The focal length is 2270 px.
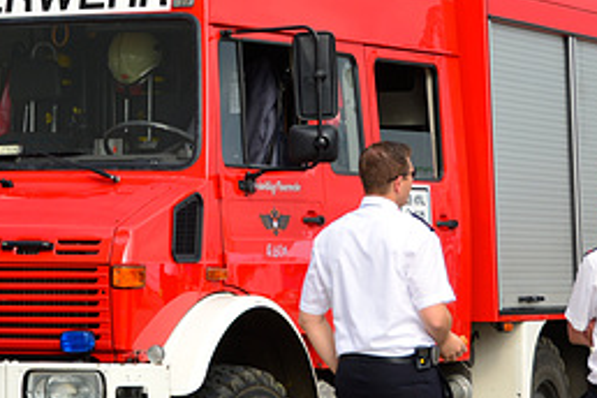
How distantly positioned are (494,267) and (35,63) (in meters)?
2.96

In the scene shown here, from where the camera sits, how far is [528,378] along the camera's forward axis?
1202cm

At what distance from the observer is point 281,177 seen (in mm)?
9992

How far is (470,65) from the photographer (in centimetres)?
1177

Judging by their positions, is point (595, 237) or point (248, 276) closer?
point (248, 276)

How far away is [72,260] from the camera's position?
29.1ft

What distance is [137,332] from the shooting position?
29.3ft

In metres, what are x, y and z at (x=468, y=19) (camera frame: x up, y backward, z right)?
(0.93, -11.84, 0.88)

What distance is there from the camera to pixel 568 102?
12857 mm

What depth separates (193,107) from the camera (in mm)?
9671

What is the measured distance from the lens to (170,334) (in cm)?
906

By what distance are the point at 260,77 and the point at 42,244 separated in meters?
1.55

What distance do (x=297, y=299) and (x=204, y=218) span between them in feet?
2.81

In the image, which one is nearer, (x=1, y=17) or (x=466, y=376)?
(x=1, y=17)

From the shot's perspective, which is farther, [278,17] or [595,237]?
[595,237]

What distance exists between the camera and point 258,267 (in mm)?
9831

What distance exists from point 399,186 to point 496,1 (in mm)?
3637

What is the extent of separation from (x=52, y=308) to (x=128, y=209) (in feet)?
1.70

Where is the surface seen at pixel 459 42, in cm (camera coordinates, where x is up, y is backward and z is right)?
(81, -1182, 83)

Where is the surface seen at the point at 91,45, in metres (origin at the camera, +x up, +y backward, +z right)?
(0.67, -9.89, -0.90)

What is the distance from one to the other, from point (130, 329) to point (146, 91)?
1.30m
